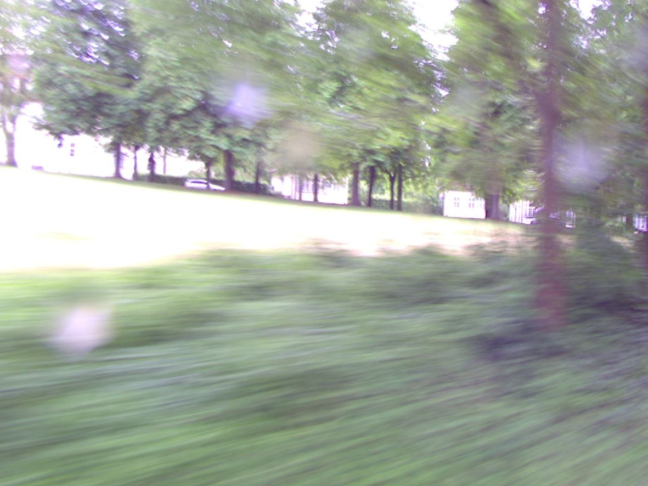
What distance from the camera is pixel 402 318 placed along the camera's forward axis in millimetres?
5919

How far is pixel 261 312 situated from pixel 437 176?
30.8 feet

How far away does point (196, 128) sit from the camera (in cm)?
3460

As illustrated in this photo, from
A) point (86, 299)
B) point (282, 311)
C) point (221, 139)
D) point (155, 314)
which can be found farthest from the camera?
point (221, 139)

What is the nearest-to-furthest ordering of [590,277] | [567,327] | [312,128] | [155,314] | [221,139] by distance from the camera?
[155,314] < [567,327] < [590,277] < [312,128] < [221,139]

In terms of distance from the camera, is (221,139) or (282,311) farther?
(221,139)

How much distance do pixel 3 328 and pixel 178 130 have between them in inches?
1271

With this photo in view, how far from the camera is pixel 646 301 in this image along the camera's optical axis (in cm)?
725

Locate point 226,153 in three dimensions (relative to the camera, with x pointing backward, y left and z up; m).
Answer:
(-39.16, 6.81, 6.08)

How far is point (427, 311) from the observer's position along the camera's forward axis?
5970 millimetres

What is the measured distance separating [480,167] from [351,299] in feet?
25.1

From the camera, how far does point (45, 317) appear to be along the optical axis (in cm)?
376

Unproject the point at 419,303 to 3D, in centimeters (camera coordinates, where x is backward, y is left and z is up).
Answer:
(-635, -113, -69)

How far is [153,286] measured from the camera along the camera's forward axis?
5.31m

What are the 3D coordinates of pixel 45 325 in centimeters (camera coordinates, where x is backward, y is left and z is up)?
(-355, 173, -50)

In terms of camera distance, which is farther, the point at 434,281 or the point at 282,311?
the point at 434,281

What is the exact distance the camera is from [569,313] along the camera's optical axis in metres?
6.93

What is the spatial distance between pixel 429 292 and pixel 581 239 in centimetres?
214

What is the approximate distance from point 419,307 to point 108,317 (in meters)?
3.57

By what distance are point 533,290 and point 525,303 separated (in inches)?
13.9

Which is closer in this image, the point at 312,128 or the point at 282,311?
the point at 282,311

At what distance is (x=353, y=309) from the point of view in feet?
18.6

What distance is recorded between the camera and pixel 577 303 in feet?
23.6
